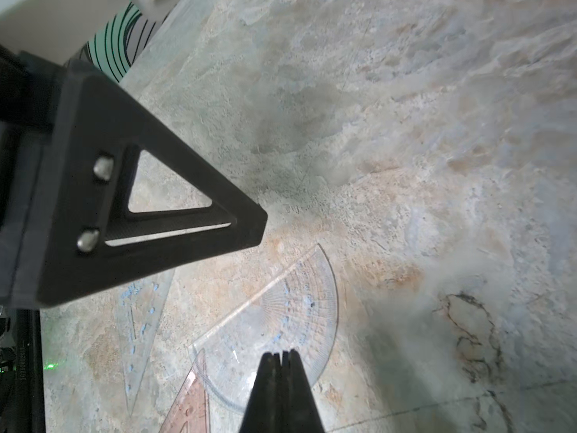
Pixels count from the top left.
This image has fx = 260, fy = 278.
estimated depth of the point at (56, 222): 6.7 centimeters
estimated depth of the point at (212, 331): 16.5 centimeters
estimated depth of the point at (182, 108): 27.0 centimeters
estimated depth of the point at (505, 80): 13.4 centimeters
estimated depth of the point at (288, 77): 20.6 centimeters
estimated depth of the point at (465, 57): 14.6 centimeters
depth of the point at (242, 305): 16.0 centimeters
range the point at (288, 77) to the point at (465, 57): 11.5 centimeters
